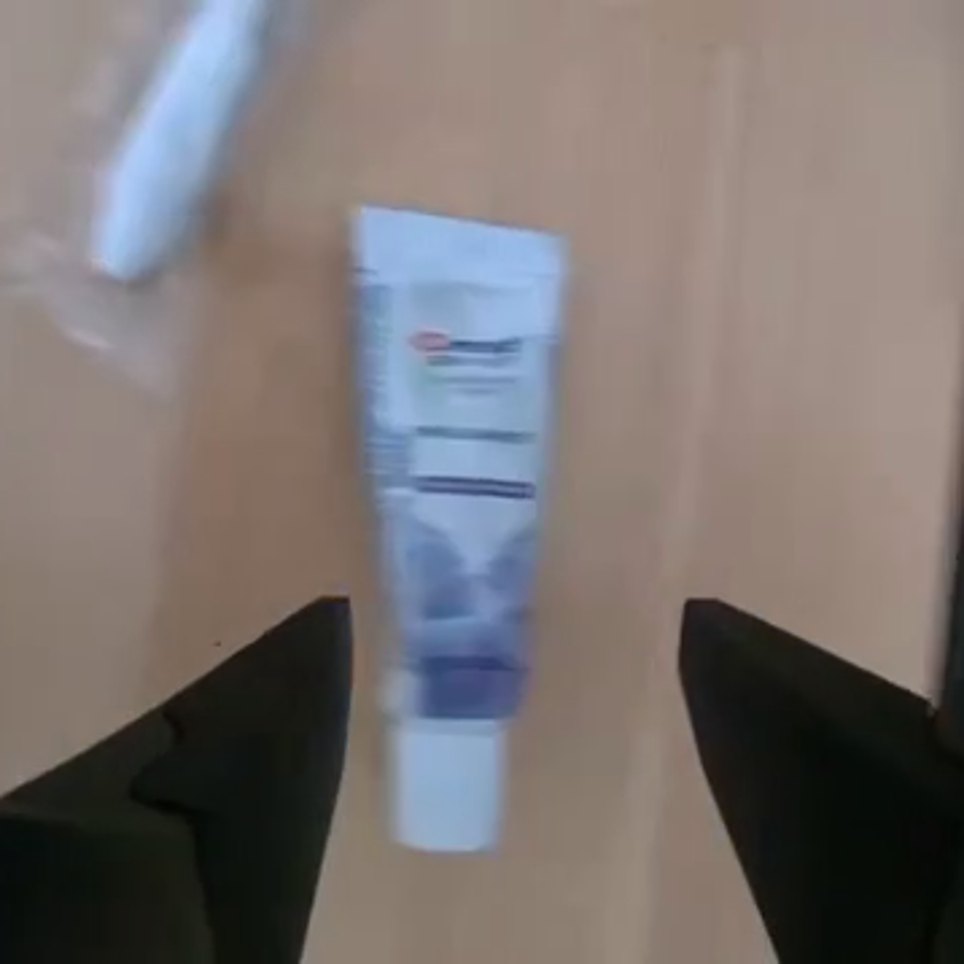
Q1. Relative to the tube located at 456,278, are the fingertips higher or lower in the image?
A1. Lower

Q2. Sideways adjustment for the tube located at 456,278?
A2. 0.8 cm to the left

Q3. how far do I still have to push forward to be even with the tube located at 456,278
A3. About 5.4 cm

